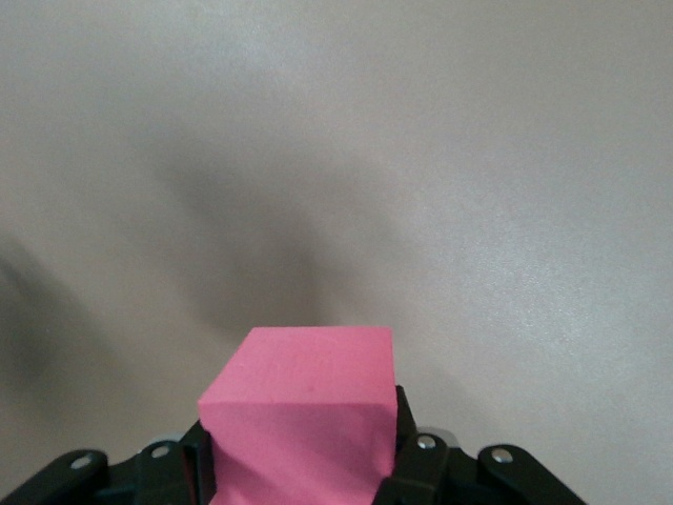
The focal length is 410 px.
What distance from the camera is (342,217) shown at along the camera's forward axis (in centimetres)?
25.8

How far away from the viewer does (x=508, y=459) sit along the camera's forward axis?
0.337 feet

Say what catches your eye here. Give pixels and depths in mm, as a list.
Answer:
- bright pink foam cube [306, 422]: 112 mm

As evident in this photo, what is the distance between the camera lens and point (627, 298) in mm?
243

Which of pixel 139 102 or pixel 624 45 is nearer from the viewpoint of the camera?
pixel 624 45

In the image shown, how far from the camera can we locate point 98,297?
0.930ft

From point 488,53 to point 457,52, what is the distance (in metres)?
0.018

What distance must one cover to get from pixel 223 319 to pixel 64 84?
0.190m

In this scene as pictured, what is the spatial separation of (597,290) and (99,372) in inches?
13.30

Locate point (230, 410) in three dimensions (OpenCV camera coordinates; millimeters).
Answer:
(-30, 44, 114)

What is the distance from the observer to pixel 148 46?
0.261m

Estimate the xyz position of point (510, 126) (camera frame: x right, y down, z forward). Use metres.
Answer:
(0.102, -0.076, 0.240)

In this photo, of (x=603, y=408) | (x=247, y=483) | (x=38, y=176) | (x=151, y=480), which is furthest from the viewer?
(x=38, y=176)

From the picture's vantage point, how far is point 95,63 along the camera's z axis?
266 millimetres

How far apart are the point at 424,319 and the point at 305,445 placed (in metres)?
0.159

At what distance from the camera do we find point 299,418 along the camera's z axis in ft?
0.367

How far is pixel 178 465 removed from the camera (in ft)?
0.339

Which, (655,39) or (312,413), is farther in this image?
(655,39)
